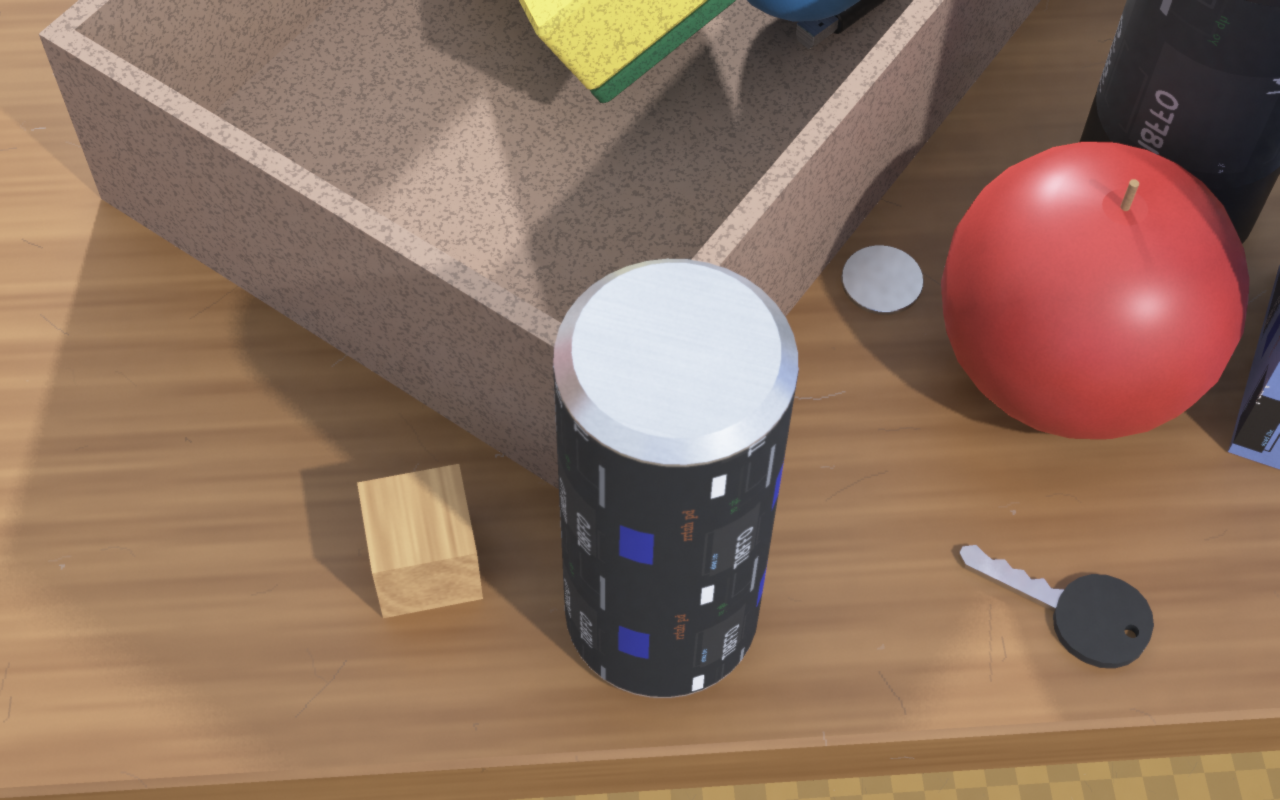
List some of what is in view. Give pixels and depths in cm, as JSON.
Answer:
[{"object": "key", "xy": [1079, 610], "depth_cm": 50.8}, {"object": "can", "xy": [669, 469], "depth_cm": 38.7}]

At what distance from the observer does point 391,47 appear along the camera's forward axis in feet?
2.012

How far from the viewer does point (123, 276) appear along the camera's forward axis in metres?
0.567

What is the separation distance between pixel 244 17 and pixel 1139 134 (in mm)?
278

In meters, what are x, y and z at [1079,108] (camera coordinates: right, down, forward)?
(0.145, -0.096, 0.607)

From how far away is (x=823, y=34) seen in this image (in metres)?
0.610

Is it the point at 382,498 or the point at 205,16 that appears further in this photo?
the point at 205,16

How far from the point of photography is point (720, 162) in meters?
0.590

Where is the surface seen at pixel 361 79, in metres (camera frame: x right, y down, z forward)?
(-0.091, -0.105, 0.606)

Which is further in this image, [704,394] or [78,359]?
[78,359]

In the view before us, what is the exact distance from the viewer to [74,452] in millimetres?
534

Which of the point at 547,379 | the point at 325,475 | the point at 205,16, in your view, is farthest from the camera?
the point at 205,16

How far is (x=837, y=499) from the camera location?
52.9 centimetres

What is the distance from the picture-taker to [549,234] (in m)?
0.574

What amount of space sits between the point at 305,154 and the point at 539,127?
0.247 ft

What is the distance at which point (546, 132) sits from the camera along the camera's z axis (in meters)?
0.595

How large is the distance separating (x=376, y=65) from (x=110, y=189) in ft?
0.318

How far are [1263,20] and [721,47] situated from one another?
19.2 cm
